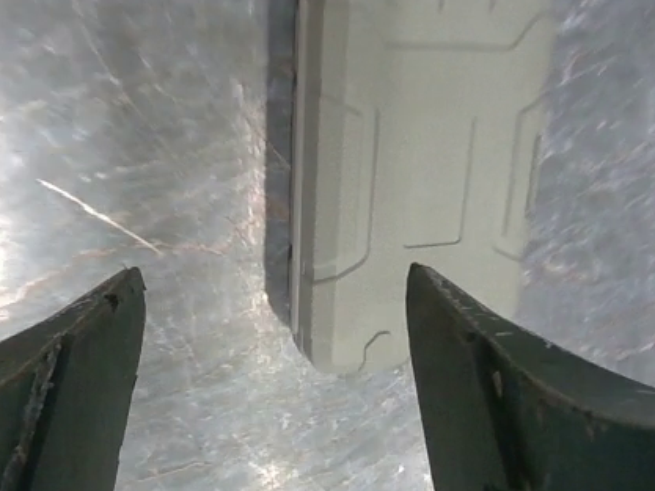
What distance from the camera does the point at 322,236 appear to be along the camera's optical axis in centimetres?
28.4

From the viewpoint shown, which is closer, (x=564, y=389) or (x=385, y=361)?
(x=564, y=389)

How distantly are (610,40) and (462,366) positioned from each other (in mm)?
323

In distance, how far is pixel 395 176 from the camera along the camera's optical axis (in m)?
0.284

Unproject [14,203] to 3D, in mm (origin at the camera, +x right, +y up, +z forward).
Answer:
(-144, 19, 273)

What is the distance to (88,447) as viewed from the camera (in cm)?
10.5

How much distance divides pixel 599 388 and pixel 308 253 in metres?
0.216

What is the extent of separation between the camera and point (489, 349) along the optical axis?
9.8 centimetres

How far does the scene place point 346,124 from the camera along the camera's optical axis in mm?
267

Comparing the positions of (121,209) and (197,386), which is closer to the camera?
(121,209)

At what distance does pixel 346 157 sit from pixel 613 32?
201mm

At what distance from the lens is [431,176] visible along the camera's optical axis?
29.2cm

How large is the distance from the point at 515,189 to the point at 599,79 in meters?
0.112

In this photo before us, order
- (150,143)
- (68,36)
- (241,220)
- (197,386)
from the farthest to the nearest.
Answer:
(197,386) → (241,220) → (150,143) → (68,36)

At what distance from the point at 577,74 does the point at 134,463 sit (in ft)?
1.099

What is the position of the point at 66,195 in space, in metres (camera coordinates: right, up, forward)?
(-0.123, 0.024, 0.280)

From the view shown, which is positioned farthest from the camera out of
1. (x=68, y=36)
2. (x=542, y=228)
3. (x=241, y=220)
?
(x=542, y=228)

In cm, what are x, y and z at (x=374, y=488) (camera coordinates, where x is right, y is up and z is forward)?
(2.9, -15.6, 40.8)

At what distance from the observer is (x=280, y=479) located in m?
0.379

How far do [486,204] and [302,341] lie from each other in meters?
0.113

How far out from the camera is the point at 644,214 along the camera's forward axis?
0.416 m

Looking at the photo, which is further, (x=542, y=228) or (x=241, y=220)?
(x=542, y=228)

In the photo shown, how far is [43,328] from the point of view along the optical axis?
0.102 metres
